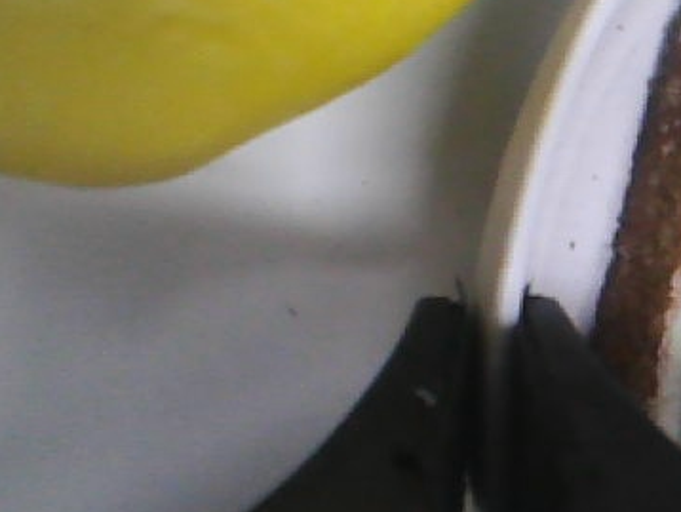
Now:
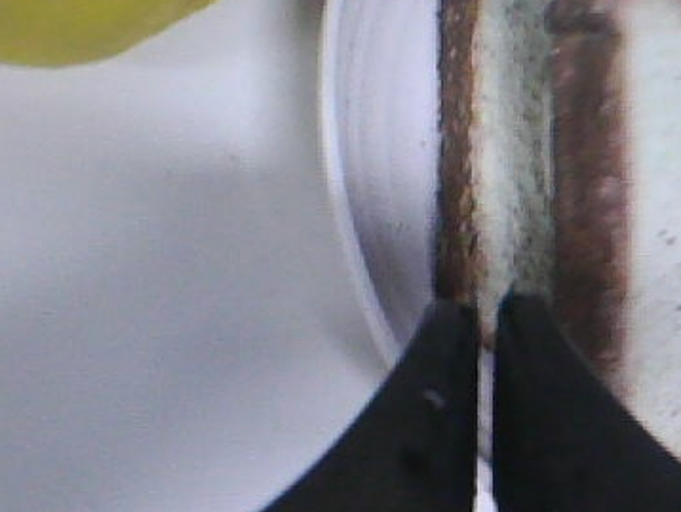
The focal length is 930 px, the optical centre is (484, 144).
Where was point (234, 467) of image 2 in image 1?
out of view
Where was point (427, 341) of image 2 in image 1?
on the gripper
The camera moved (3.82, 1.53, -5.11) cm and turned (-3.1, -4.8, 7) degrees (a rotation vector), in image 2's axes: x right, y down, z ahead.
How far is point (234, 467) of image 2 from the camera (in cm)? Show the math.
Same point in image 1: out of view, so can't triangulate
Depth ≈ 18.0 cm
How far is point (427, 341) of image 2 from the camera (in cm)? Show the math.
Same point in image 1: it moves with the camera, so can't triangulate
Depth ≈ 10.7 cm
